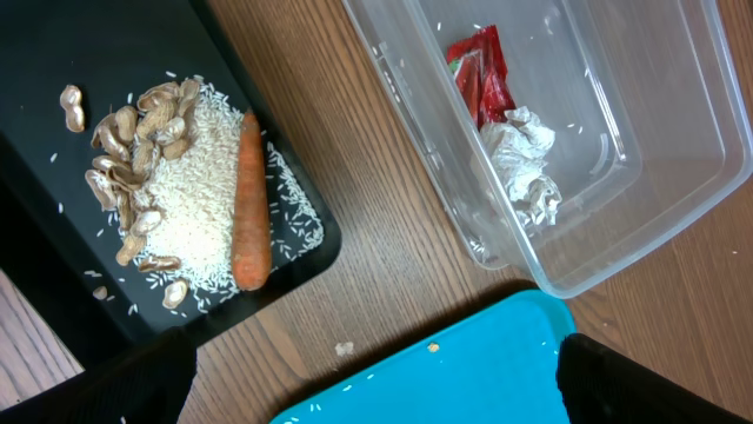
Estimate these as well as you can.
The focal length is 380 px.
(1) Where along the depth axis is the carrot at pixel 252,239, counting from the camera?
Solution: The carrot at pixel 252,239 sits about 26.4 cm away.
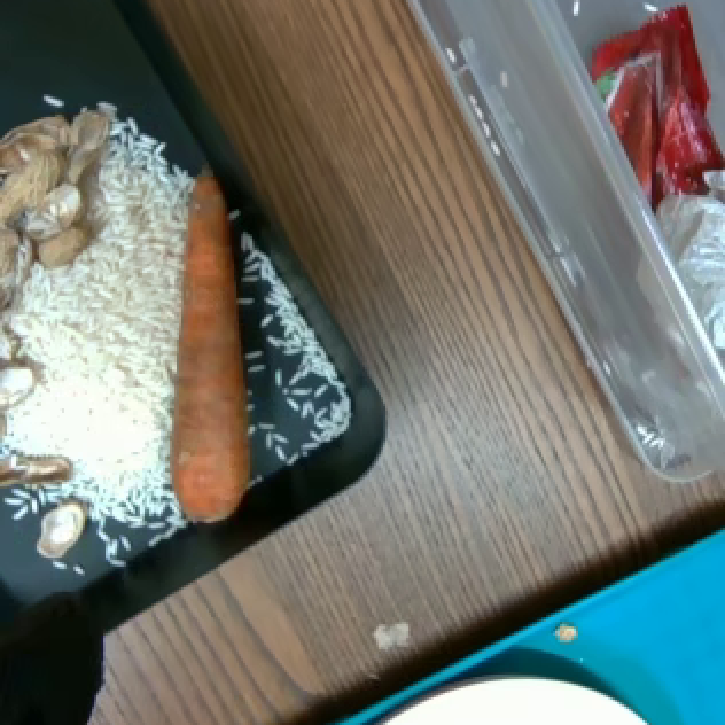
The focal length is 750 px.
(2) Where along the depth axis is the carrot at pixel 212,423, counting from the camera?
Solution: The carrot at pixel 212,423 sits about 26.5 cm away.
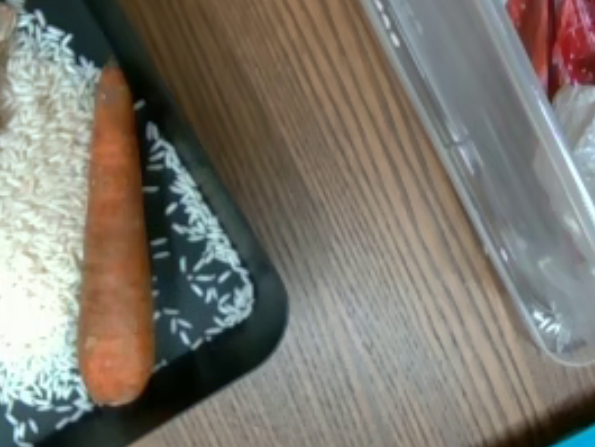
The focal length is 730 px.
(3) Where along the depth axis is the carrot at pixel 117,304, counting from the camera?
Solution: The carrot at pixel 117,304 sits about 26.5 cm away.
